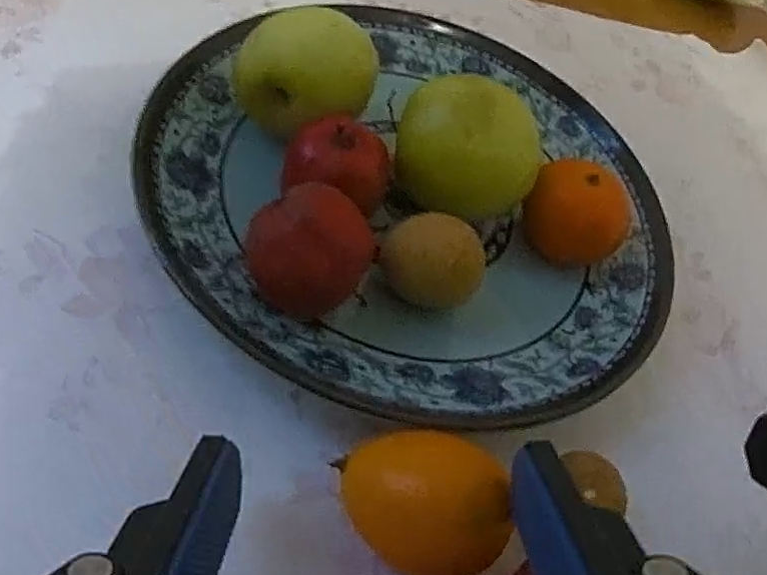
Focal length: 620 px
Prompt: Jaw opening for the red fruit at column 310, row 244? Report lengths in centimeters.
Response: 3.0

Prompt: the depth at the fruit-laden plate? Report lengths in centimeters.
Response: 17.6

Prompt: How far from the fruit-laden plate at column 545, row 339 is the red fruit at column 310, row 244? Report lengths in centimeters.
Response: 7.7

